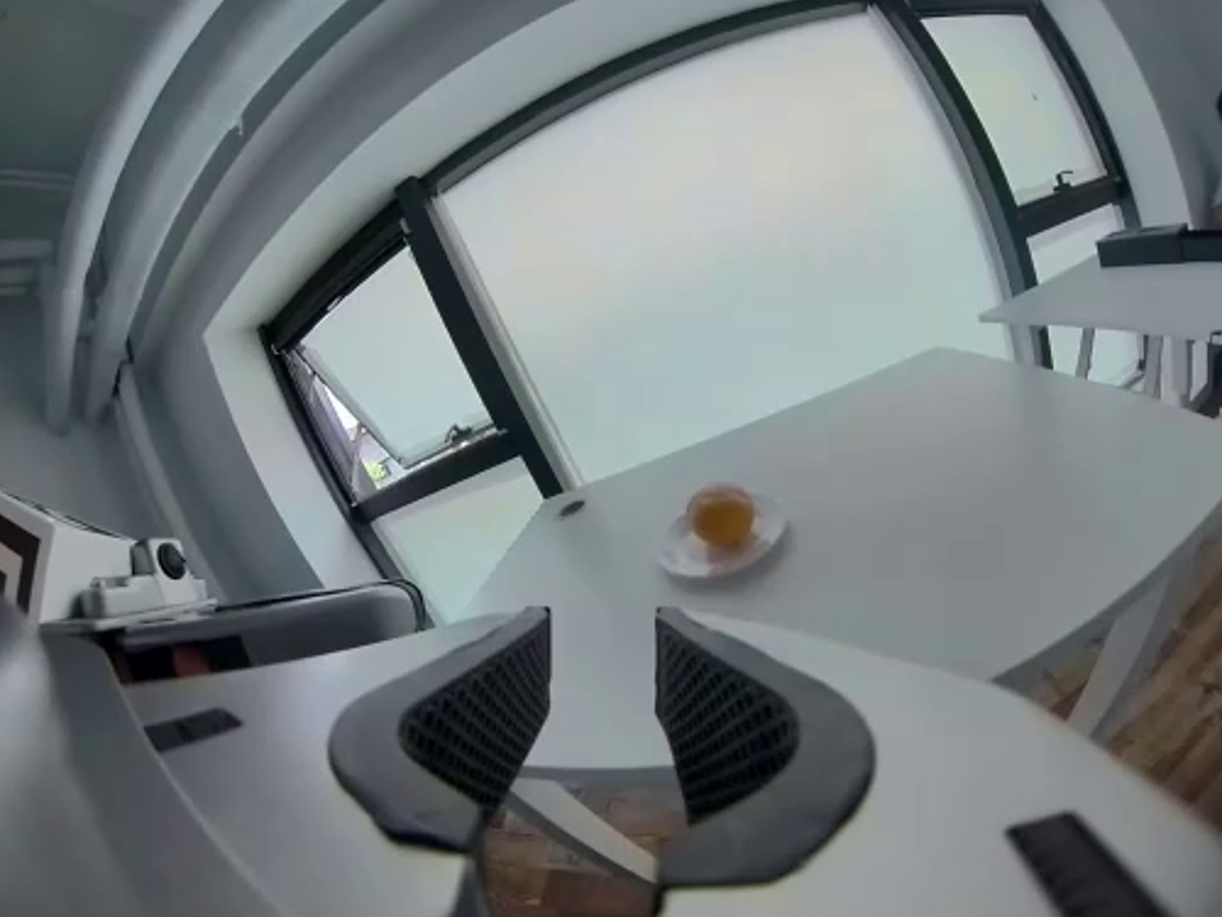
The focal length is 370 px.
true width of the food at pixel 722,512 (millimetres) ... 64
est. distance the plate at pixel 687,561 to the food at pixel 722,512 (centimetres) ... 7
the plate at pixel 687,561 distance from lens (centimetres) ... 38
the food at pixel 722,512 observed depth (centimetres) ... 35
